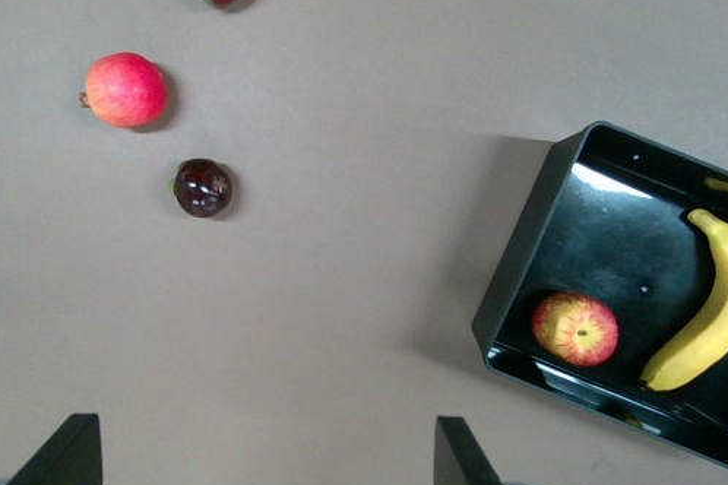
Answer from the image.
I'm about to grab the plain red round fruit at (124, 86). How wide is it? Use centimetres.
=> 7.8 centimetres.
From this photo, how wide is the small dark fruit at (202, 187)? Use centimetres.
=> 6.1 centimetres.
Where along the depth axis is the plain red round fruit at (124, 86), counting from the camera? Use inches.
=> 21.7 inches.
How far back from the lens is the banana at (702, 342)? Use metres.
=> 0.555 metres.
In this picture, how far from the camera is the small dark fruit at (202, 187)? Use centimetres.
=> 56.8 centimetres.
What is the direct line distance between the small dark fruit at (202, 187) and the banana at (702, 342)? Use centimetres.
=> 51.9 centimetres.
